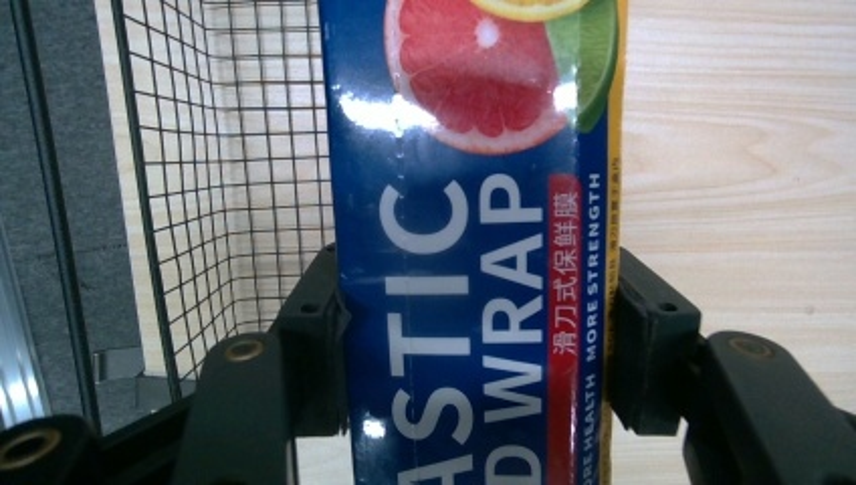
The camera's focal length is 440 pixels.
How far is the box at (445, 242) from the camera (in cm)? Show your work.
True size ≈ 4.7 cm
Opposite edges: (338, 242), (616, 242)
Size in the image = 616 - 338 = 278 px
Distance from the camera = focal length × true size / size in the image = 440 × 4.7 / 278 = 7.4 cm
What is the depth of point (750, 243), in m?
0.264
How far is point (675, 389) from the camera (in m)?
0.072
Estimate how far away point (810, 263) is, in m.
0.270
